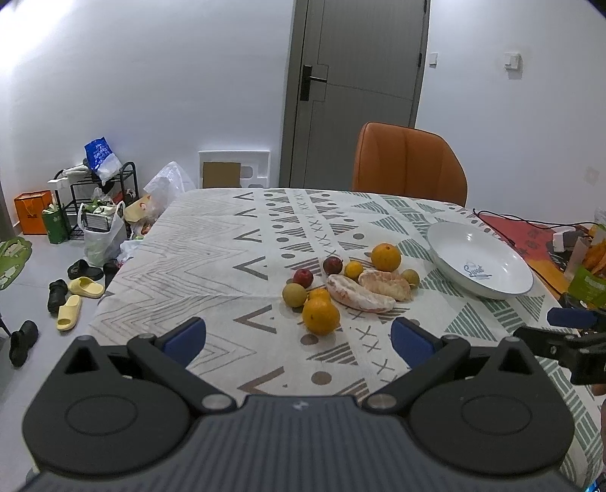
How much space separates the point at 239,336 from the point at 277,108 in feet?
5.31

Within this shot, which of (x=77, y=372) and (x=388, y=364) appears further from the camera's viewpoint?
(x=388, y=364)

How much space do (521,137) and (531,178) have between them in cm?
18.3

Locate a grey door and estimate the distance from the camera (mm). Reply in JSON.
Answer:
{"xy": [360, 76], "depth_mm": 1488}

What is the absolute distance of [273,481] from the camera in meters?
0.04

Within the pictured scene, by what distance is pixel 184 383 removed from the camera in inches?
2.54

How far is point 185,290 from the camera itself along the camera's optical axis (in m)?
0.31

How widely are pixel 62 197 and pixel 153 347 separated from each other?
2.21 metres

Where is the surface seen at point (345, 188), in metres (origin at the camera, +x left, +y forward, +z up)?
(-0.313, 1.882, 0.443)

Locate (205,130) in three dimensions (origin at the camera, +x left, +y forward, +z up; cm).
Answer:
(58.9, 156.8, 76.6)

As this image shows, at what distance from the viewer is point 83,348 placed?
69 millimetres

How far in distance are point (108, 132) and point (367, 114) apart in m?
1.73

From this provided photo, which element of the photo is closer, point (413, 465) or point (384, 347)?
point (413, 465)

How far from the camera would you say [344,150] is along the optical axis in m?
1.75

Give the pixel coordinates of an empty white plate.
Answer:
(504,285)

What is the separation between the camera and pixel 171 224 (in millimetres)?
440

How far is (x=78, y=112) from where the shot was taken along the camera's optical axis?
50.63 inches

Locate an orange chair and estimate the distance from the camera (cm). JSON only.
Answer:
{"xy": [409, 167], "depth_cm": 89.9}

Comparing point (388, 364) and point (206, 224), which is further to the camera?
point (206, 224)

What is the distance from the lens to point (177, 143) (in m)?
1.58
